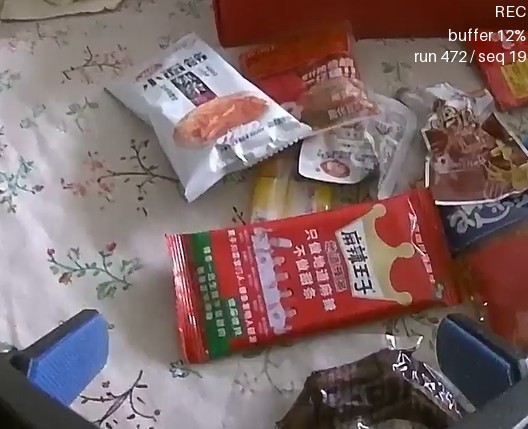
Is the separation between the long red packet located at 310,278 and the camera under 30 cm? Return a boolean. true
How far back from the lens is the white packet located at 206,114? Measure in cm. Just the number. 26.9
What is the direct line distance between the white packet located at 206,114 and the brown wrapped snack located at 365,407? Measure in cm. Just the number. 16.7
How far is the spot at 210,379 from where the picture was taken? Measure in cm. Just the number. 21.7
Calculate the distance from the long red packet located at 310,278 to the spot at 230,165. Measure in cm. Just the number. 7.0
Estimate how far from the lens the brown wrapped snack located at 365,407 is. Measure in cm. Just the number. 19.9
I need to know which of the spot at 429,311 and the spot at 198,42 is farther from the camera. spot at 198,42
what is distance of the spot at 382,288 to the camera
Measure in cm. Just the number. 23.0
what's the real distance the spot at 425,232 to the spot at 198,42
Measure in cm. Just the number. 19.1
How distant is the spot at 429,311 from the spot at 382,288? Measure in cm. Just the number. 2.8
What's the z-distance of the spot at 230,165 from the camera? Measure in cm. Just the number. 25.6
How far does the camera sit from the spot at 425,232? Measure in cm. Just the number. 24.4
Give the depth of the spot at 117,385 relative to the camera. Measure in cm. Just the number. 21.4
